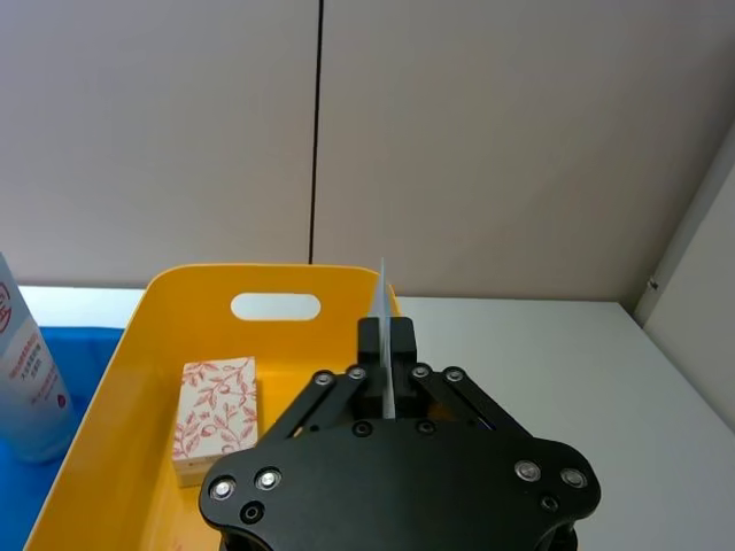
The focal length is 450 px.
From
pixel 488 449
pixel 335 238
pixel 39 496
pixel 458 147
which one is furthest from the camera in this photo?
pixel 335 238

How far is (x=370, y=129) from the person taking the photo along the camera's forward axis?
1.558 feet

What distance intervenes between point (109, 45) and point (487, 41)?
0.353 meters

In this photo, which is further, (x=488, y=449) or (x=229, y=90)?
(x=229, y=90)

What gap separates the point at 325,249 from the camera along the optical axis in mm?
551

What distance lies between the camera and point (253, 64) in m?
0.426

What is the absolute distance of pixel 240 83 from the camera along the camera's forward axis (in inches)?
17.07

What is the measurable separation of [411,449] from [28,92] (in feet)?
1.622

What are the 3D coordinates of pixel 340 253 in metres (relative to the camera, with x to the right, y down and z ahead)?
(-0.036, -0.026, 0.557)

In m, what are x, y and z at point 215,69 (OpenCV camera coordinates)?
(-0.146, -0.194, 0.425)

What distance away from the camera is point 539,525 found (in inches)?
3.61

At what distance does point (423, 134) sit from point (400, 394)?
387 millimetres

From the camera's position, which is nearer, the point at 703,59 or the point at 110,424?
the point at 110,424

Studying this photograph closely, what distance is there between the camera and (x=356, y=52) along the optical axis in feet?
1.415

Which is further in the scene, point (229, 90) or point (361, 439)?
point (229, 90)

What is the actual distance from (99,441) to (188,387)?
0.118m

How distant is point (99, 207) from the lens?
1.593ft

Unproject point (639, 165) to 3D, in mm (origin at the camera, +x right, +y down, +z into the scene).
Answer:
(322, -129, 533)

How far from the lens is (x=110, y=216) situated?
1.618 ft

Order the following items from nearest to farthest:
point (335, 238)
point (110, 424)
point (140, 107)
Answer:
1. point (110, 424)
2. point (140, 107)
3. point (335, 238)

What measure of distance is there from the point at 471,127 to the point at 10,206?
19.58 inches

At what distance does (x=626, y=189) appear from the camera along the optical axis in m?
0.550
